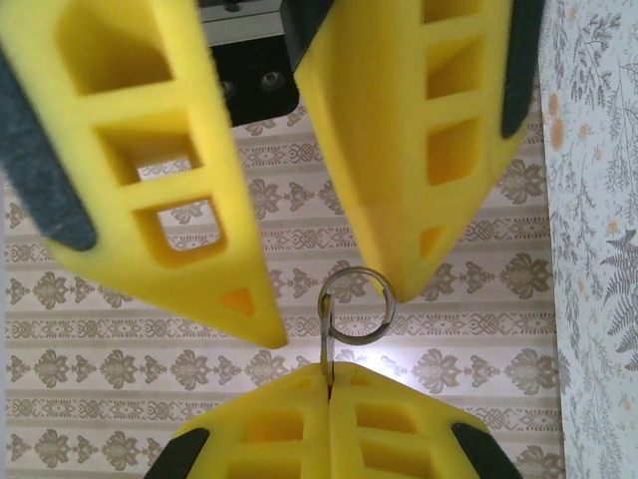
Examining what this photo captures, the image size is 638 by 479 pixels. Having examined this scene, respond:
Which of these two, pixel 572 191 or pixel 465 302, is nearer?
pixel 572 191

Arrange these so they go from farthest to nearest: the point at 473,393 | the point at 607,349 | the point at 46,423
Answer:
1. the point at 46,423
2. the point at 473,393
3. the point at 607,349

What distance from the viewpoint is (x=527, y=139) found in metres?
0.58

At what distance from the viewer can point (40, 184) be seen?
4.3cm

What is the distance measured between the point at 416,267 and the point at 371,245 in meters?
0.01

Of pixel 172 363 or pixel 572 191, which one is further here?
pixel 172 363

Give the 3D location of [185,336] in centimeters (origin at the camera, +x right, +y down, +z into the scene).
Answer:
(-23.2, 16.4, 65.8)

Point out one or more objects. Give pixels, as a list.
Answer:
- key (326, 339)

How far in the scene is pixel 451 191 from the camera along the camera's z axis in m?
0.07

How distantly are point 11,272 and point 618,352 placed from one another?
93.9 cm

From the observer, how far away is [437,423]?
0.06 m

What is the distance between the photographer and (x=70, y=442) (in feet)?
2.26

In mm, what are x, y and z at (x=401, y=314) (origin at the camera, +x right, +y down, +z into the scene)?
(123, 116, 605)

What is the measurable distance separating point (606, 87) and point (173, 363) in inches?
27.76

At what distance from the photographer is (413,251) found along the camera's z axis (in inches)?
2.73

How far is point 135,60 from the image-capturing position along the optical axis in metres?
0.05

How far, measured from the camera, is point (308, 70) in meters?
0.09
